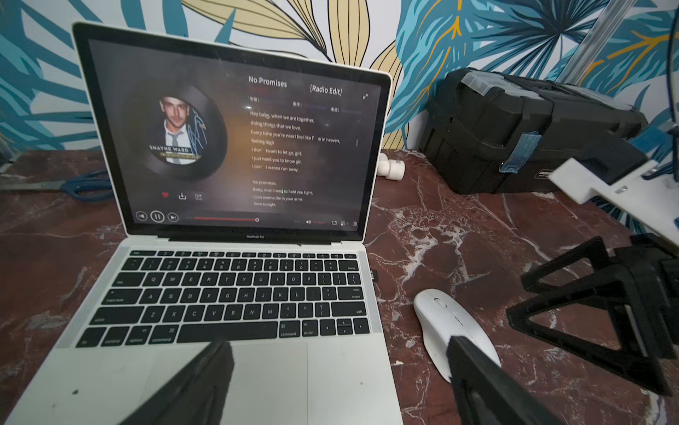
Find the gripper displacement, left-right and up-down in the camera view, that aligns it with the slim silver-grey laptop at (241,136).
[A] right 10.7 cm, up 3.9 cm [B] right 10.7 cm, down 3.9 cm [C] left 10.7 cm, down 3.9 cm [D] left 10.7 cm, up 3.9 cm
[D]
Hey, is the mouse at (444,317) within 10 cm of your fingertips right now?
[A] No [B] Yes
[A]
What is the remaining forward travel for the fingers to reach the slim silver-grey laptop at (241,136)?
[A] 62.8 cm [B] 109.7 cm [C] 20.6 cm [D] 36.0 cm
[C]
